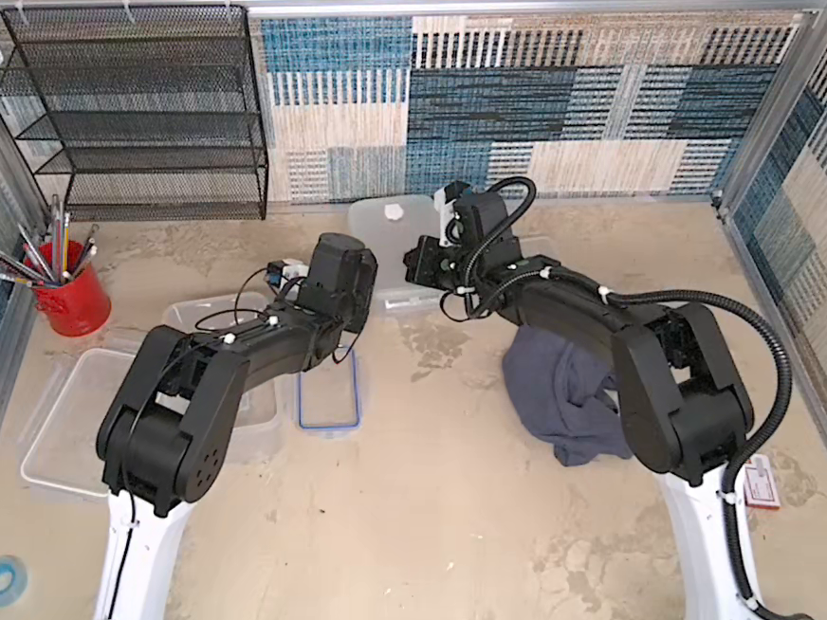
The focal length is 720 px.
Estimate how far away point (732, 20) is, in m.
1.012
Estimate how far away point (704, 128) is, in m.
1.155
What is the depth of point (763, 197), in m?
1.171
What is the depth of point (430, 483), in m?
0.924
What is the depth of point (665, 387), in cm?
60.0
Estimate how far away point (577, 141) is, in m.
1.188
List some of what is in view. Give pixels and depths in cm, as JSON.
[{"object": "black mesh shelf rack", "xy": [133, 106], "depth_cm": 110.8}]
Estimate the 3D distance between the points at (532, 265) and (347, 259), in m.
0.211
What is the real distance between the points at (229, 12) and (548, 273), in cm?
53.6
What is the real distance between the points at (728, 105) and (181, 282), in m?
0.897
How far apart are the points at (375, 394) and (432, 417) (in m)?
0.086
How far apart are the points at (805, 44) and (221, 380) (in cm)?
94.3
